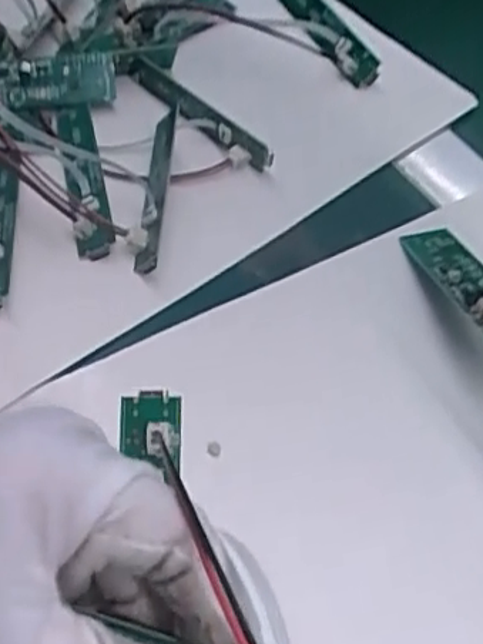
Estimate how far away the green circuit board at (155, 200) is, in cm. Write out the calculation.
Endpoints: (170, 105), (145, 275)
True size ≈ 7.4 cm
Apparent size = √((170 − 145)² + (275 − 105)²) = 172 px
Focal length ≈ 820 px
Distance from the camera = focal length × true size ÷ apparent size = 820 × 7.4 ÷ 172 = 35.3 cm
